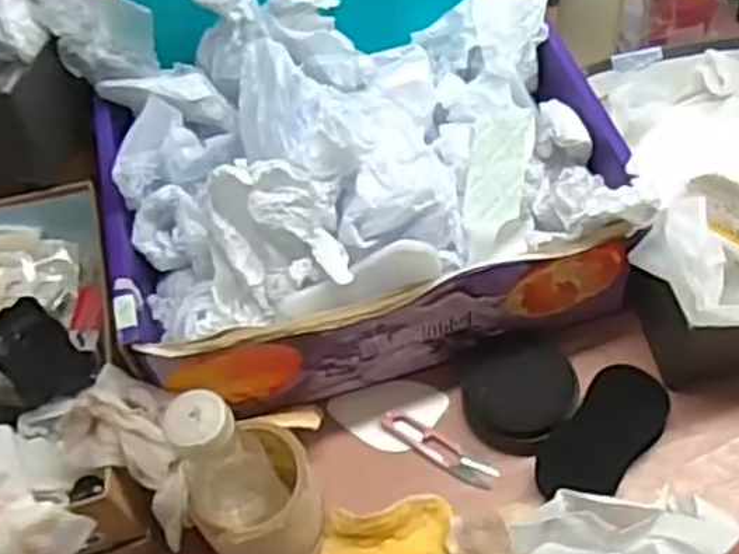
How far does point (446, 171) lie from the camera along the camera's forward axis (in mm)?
700

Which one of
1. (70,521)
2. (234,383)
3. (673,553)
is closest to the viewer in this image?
(673,553)

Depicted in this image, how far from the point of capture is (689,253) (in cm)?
62.7

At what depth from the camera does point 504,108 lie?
709 millimetres

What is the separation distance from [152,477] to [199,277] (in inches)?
6.04

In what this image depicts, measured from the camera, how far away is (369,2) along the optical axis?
0.76 meters

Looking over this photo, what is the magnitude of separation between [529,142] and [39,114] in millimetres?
395

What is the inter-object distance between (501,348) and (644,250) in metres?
0.15

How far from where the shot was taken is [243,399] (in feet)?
2.30

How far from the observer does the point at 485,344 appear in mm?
741

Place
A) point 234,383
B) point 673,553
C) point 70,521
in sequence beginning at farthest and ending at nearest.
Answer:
point 234,383 > point 70,521 > point 673,553

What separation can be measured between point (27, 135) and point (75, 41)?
0.280 feet

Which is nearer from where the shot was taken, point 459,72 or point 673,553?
point 673,553

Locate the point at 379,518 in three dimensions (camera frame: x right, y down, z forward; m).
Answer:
(0.008, 0.179, 0.662)

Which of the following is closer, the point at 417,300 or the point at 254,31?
the point at 417,300

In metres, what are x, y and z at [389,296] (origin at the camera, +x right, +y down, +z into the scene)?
(0.015, 0.014, 0.638)

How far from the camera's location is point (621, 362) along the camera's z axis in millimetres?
730

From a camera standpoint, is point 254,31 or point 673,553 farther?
point 254,31

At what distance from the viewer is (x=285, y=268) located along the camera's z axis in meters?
0.66

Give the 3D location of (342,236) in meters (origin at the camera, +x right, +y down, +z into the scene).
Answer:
(-0.019, -0.030, 0.647)

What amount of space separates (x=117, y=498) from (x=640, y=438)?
1.276ft

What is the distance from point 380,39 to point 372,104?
10.3 centimetres

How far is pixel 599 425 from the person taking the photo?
68.4 cm
